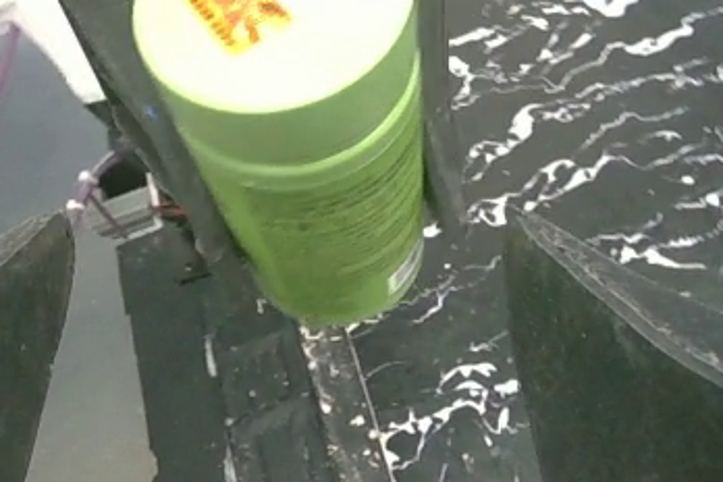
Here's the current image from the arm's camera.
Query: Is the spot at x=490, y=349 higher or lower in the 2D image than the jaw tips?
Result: lower
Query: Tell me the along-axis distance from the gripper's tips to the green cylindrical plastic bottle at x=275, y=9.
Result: 0.024 metres
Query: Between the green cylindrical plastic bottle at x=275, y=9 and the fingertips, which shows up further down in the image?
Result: the fingertips
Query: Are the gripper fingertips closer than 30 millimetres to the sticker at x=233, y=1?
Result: no
